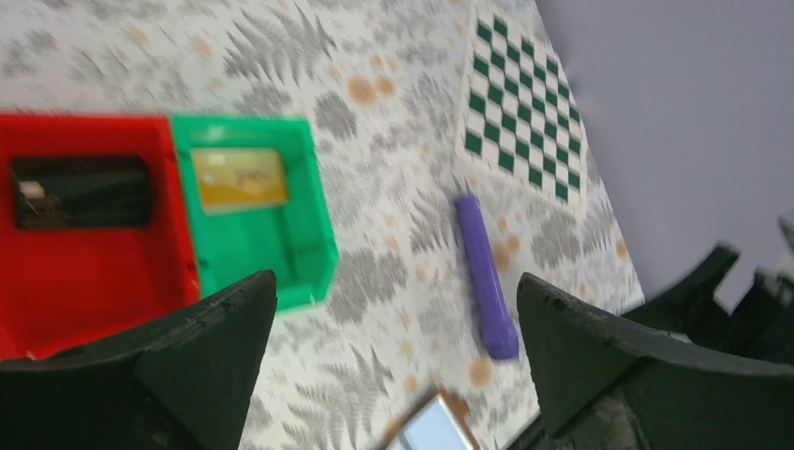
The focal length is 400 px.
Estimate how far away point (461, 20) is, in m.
0.67
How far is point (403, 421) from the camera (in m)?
0.47
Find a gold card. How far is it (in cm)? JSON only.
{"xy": [241, 177], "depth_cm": 39.0}
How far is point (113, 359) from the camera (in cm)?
6.7
